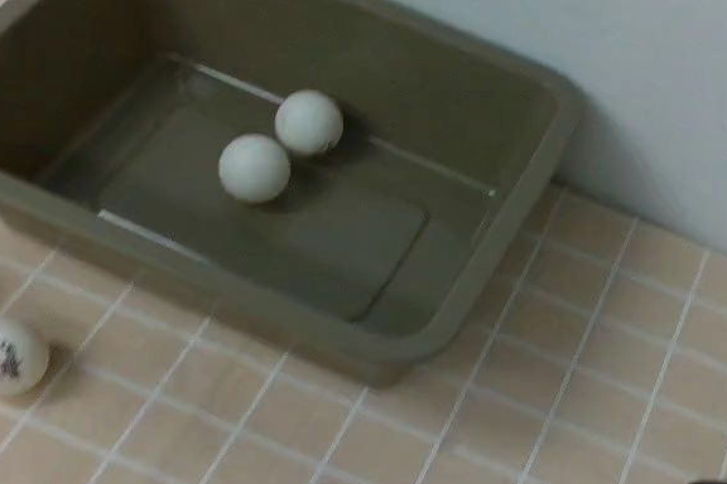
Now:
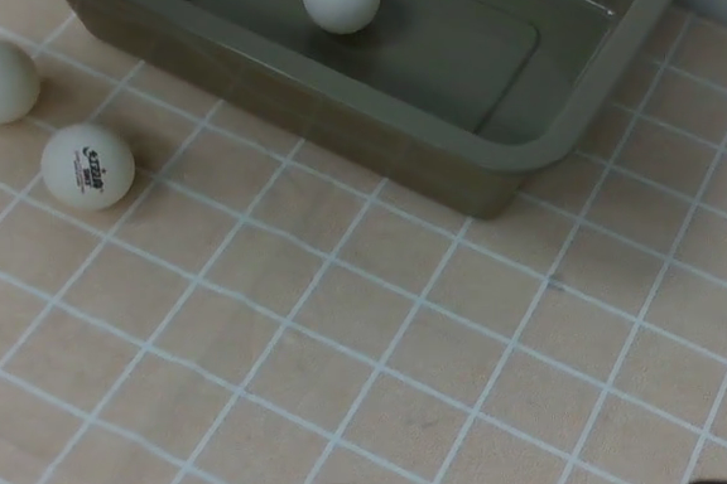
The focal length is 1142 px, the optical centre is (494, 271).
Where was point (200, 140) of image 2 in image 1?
[110, 324]
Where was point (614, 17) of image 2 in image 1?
[494, 201]
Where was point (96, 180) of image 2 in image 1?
[13, 371]
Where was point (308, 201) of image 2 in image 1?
[216, 376]
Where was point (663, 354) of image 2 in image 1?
out of view
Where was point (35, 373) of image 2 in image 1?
out of view
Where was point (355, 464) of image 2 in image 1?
out of view
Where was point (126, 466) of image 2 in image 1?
out of view
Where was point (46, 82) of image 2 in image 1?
out of view
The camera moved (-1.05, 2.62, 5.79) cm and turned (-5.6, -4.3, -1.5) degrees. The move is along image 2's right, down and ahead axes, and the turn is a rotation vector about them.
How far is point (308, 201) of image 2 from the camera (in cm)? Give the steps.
Same point in image 1: (216, 376)
Lens distortion: small
With the camera's turn undone = (216, 376) rotated by (5.6, 4.3, 1.5) degrees = (305, 257)
Shift in y = 257 − 201 = 56 px
Pixels from centre = 257 − 271 = -14 px
Depth = (focal length × move down − pixels from centre × move ahead) / shift = (1142 × 2.62 − (-14) × 5.79) / 56 = (2992.04 − (-81.06)) / 56 = 3073.1 / 56 = 54.9 cm
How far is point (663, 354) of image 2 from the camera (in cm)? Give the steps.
Same point in image 1: out of view, so can't triangulate
Depth by eye ≈ 52.9 cm
